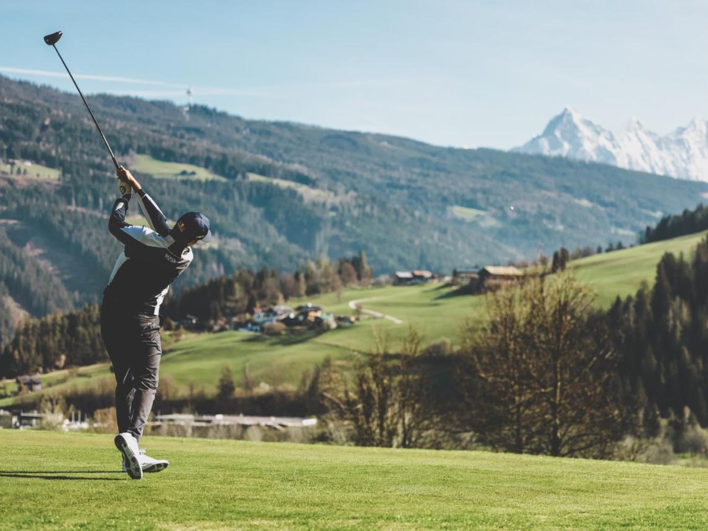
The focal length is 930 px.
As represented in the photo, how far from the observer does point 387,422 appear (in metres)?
58.4

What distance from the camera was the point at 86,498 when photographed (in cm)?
1197

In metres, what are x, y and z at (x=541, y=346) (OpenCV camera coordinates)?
(9.47, 4.11, 46.68)

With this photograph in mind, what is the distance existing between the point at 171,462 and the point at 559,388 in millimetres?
32333

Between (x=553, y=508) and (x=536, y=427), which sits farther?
(x=536, y=427)

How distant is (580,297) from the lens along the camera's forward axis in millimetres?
47305

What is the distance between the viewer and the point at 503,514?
11934 millimetres

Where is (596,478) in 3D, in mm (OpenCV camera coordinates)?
(4479, 3934, 17030)

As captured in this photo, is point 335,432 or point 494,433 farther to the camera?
point 335,432

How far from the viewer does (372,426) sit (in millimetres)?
57927

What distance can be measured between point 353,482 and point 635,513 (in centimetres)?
436

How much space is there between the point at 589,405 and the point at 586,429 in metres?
1.47

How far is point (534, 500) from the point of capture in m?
13.5

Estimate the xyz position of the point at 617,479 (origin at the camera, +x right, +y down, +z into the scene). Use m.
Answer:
(4.88, 3.96, 17.07)

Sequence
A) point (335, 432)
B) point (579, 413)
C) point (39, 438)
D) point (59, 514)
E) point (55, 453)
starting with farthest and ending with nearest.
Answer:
1. point (335, 432)
2. point (579, 413)
3. point (39, 438)
4. point (55, 453)
5. point (59, 514)

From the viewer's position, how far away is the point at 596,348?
52430 mm

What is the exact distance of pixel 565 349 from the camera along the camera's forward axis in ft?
152

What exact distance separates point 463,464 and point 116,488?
343 inches

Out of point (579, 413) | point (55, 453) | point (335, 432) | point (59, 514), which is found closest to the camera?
point (59, 514)

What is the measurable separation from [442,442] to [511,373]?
39.4 ft

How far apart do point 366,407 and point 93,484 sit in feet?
150

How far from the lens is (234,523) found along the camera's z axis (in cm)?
1067

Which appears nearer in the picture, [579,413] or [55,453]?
[55,453]
